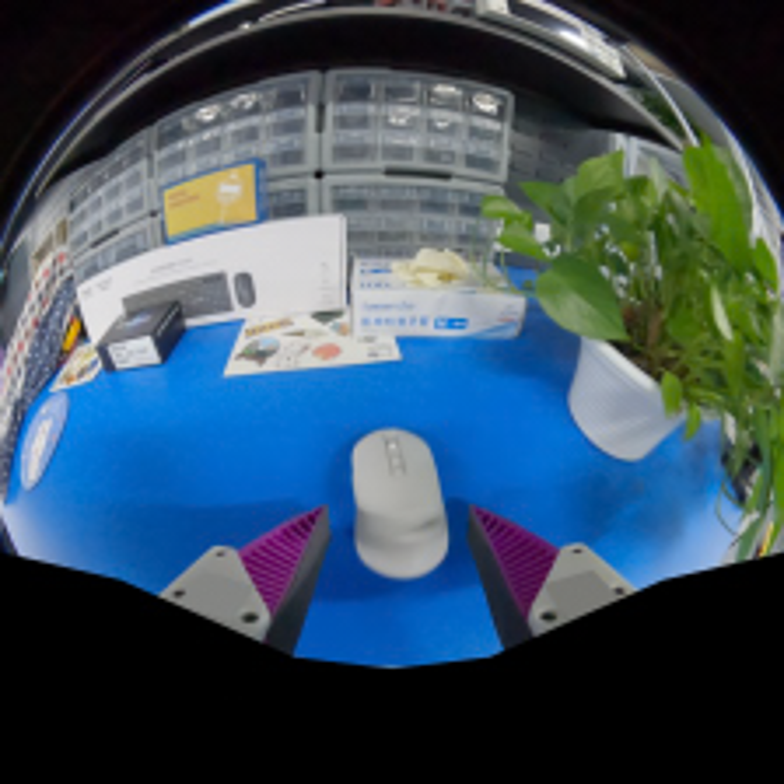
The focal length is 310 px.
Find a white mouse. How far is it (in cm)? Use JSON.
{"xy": [400, 530], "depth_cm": 17.2}
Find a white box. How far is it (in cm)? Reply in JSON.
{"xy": [383, 302], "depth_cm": 34.3}
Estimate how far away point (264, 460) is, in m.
0.24
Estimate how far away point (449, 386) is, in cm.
31.8
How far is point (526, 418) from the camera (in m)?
0.29
